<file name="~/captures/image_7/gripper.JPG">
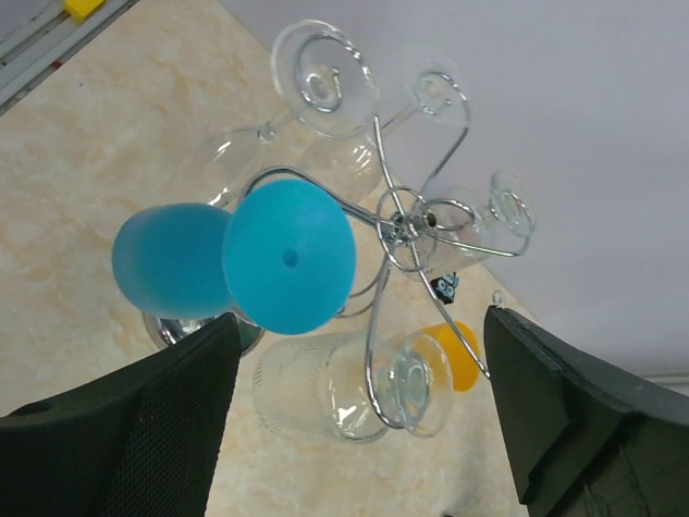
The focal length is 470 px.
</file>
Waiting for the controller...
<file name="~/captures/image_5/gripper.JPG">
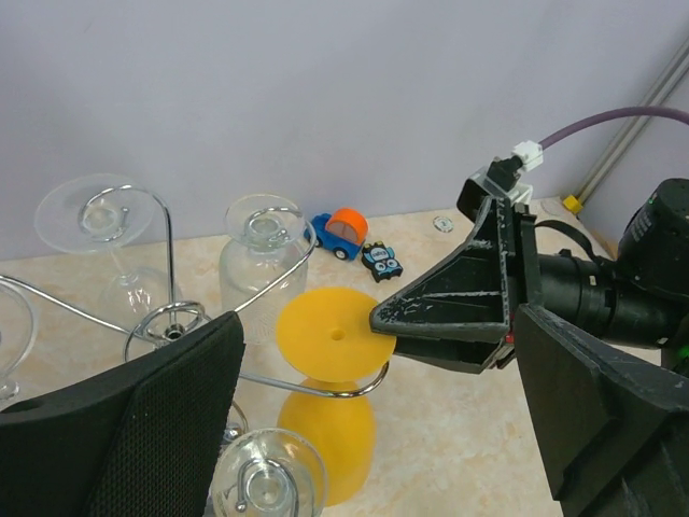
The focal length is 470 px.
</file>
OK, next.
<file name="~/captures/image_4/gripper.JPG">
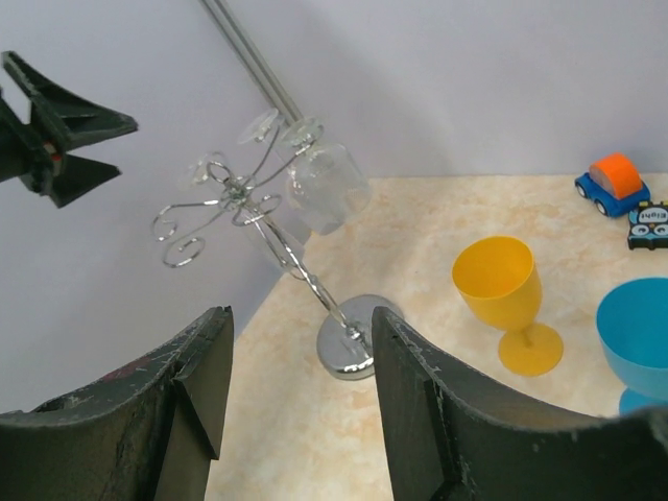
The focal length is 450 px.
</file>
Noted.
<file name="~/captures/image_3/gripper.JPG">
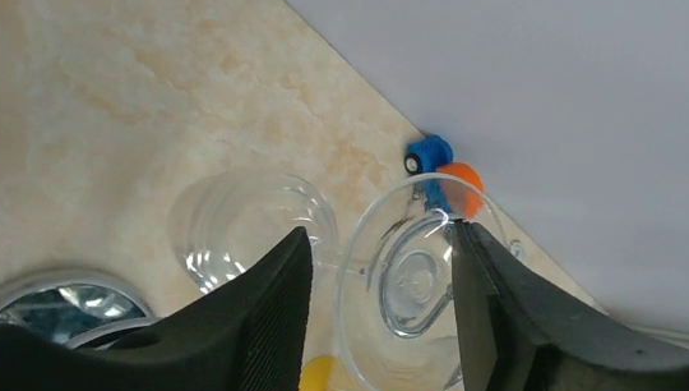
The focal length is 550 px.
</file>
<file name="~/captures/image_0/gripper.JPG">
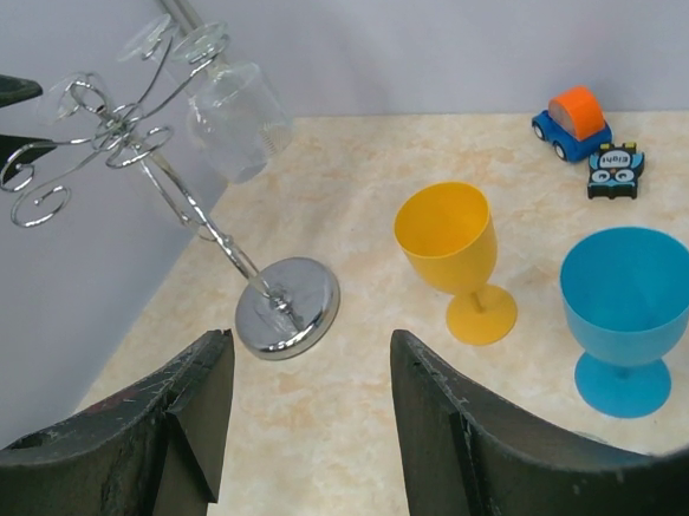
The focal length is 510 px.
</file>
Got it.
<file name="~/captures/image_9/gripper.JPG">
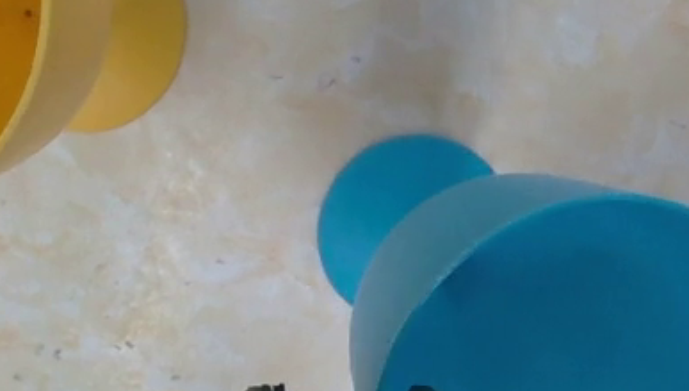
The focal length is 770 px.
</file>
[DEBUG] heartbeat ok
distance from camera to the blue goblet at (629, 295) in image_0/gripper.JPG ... 39.6 cm
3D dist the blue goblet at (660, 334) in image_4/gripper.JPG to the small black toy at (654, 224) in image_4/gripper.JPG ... 23.6 cm
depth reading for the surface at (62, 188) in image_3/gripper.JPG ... 41.9 cm
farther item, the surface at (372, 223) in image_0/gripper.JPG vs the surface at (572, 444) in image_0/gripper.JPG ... The surface at (372, 223) in image_0/gripper.JPG
